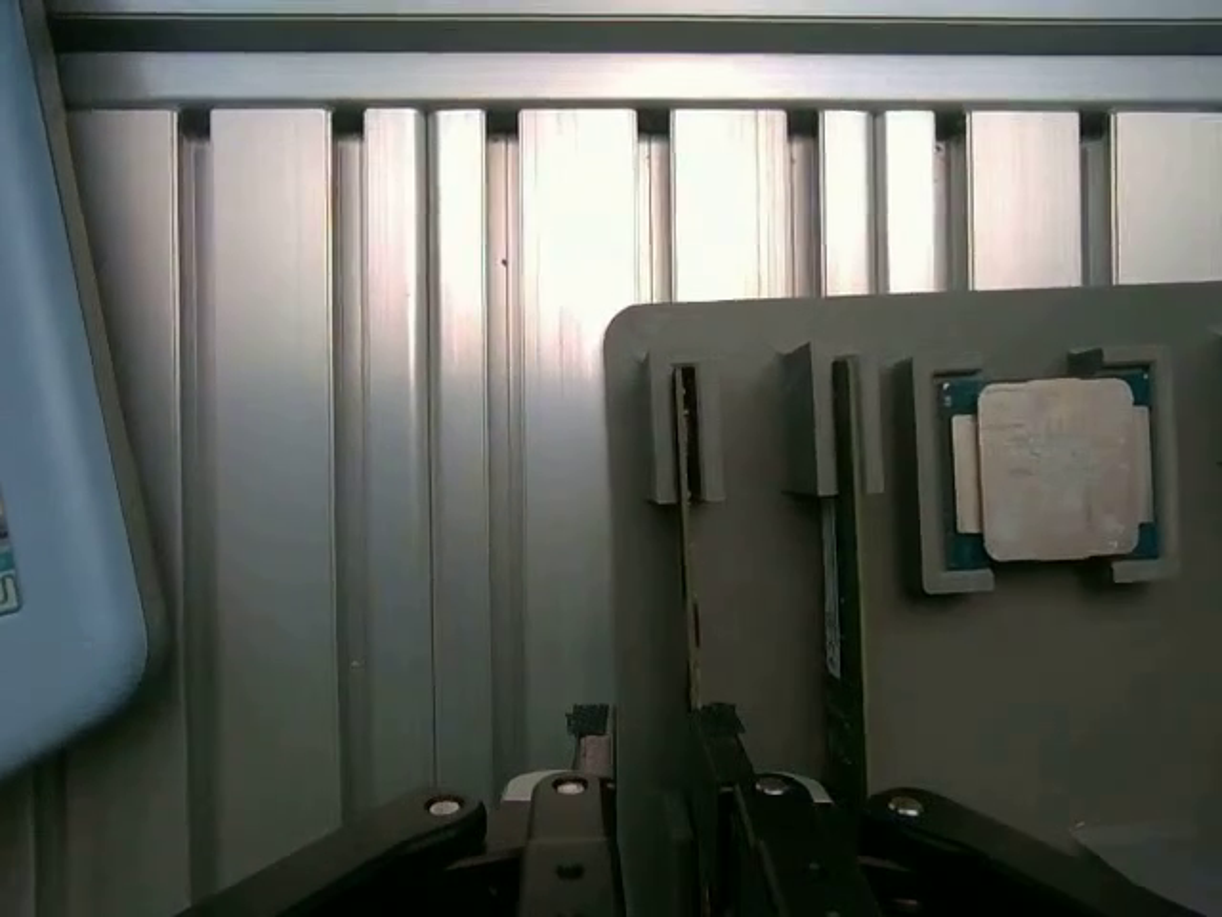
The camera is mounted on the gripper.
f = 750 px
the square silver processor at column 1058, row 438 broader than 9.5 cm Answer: No.
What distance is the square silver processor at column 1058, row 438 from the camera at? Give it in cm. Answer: About 17.8 cm.
